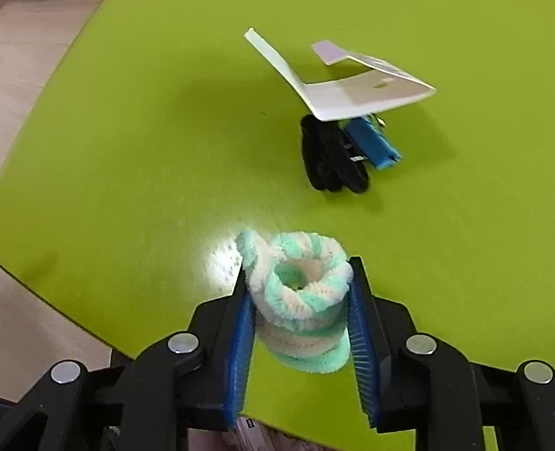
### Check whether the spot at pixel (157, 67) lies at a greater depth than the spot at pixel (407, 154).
Yes

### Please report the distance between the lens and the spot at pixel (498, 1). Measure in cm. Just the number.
17.9

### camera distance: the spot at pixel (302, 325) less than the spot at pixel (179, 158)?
Yes

